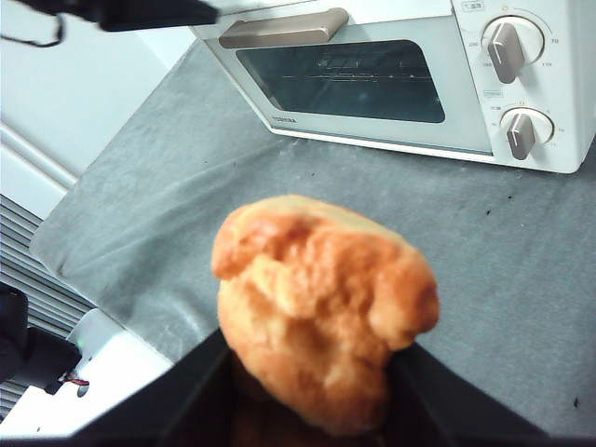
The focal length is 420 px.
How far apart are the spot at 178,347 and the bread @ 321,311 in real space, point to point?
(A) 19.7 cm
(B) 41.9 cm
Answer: (B)
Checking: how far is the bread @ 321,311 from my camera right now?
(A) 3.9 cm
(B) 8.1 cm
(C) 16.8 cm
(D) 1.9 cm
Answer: (B)
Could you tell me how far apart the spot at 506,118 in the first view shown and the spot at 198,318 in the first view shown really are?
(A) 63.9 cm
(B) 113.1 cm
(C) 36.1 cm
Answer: (C)
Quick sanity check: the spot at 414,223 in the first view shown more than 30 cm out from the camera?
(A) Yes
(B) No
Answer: (A)
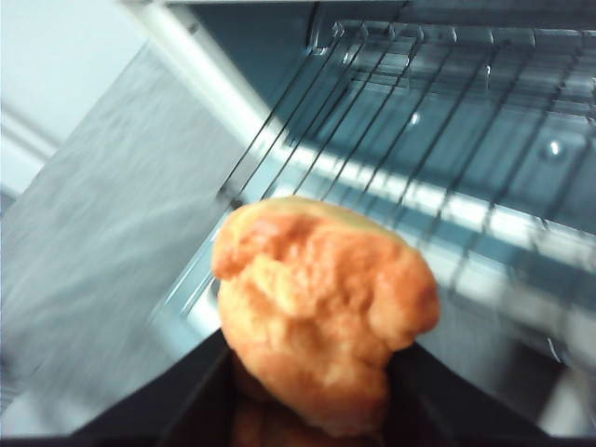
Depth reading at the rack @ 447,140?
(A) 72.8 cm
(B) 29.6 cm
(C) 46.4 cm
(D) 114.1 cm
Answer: (B)
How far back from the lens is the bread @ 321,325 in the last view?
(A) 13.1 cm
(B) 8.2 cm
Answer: (B)
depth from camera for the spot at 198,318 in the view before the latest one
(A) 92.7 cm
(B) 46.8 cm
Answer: (B)
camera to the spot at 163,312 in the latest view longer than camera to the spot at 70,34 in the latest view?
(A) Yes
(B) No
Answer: (B)
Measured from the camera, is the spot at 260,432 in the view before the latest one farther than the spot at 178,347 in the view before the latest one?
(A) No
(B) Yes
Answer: (A)
